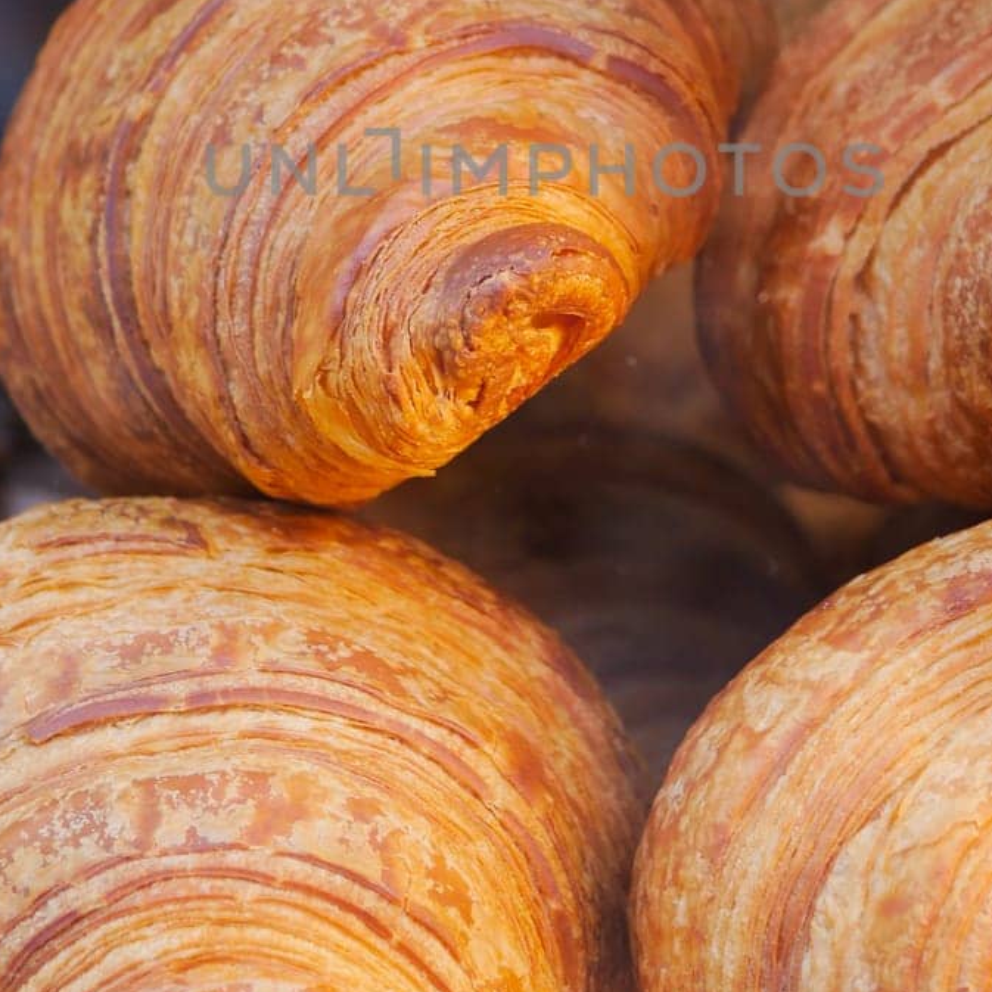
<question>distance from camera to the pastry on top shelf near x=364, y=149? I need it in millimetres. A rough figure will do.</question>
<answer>394 mm.</answer>
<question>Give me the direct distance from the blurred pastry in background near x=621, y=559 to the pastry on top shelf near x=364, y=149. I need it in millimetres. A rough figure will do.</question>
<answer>approx 94 mm</answer>
